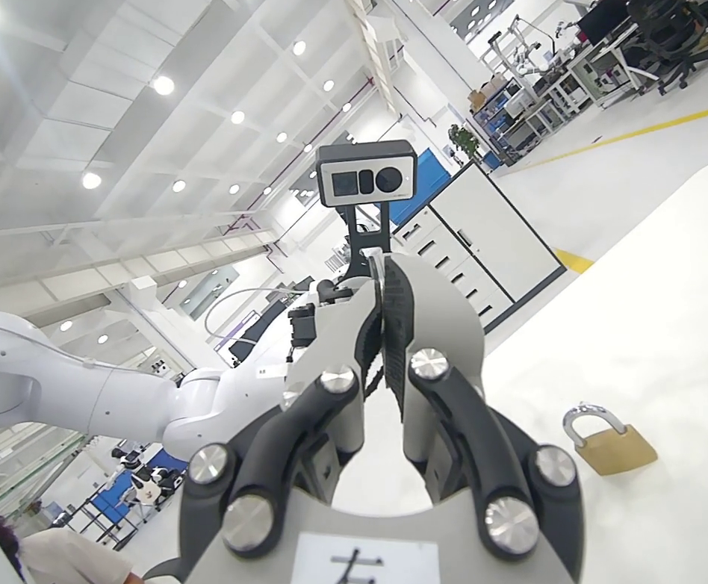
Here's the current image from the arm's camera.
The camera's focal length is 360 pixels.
Question: Pick the farther one: pixel (187, 169) or pixel (134, 155).
Answer: Pixel (187, 169)

Question: Say the depth of pixel (457, 203).
Answer: 6.3 ft

Question: Pixel (328, 388) closer than pixel (609, 443)? True or false?
Answer: True

Question: Quick one: depth of pixel (434, 437)?
Answer: 0.3 ft

Question: Straight-line distance, pixel (609, 443) to pixel (194, 94)?
Answer: 15.8 ft

Question: What distance is pixel (194, 94) from the camera at?
Answer: 12.9 ft

